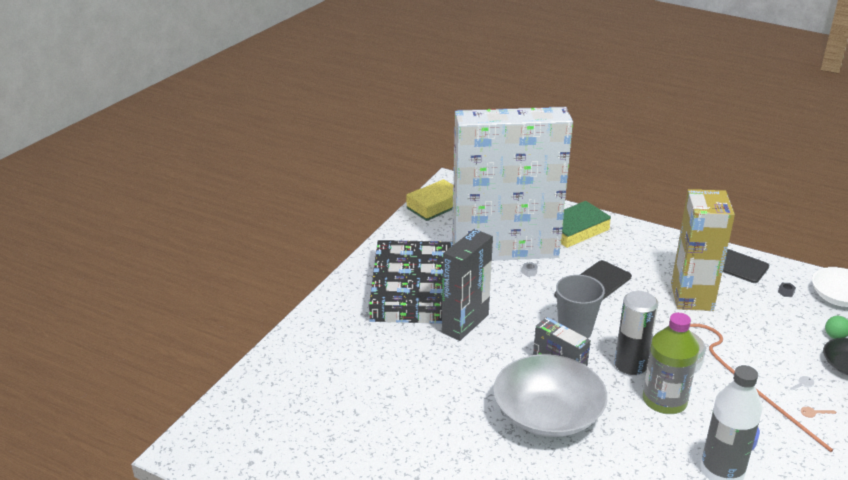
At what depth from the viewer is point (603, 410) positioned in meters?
1.415

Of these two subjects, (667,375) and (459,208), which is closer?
(667,375)

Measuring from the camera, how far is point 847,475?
4.508 feet

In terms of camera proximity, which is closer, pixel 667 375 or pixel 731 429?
pixel 731 429

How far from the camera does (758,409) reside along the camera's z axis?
4.242 feet

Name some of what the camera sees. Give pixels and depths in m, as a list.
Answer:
- box [466,284]: 1.564 m

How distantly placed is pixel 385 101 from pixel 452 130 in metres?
0.352

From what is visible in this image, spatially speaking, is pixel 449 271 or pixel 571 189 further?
pixel 571 189

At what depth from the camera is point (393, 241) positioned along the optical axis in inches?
70.61

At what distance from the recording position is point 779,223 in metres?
3.080

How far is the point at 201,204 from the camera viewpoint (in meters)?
3.159

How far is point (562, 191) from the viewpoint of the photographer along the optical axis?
5.704 feet

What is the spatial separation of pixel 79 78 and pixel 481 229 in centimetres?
235.3

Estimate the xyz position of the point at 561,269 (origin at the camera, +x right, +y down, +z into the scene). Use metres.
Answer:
(0.252, 0.054, 1.789)

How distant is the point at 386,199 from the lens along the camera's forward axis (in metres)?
3.190

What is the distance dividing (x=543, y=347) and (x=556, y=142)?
365mm

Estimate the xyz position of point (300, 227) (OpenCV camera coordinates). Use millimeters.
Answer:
(-385, -39, 3047)

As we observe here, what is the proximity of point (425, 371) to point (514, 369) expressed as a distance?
146 millimetres
